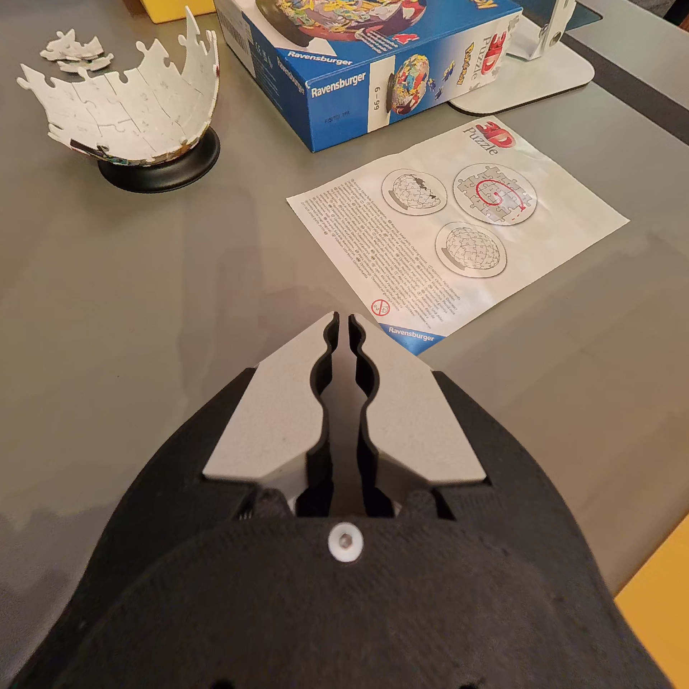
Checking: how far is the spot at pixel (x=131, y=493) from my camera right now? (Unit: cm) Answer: About 6.0 cm
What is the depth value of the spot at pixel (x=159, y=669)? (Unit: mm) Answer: About 37 mm
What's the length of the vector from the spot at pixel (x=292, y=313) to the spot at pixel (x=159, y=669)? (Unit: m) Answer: About 0.155 m
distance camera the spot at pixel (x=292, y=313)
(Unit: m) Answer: About 0.179 m
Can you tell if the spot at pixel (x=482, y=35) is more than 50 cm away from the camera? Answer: No
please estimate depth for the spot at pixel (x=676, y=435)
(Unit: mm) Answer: About 157 mm
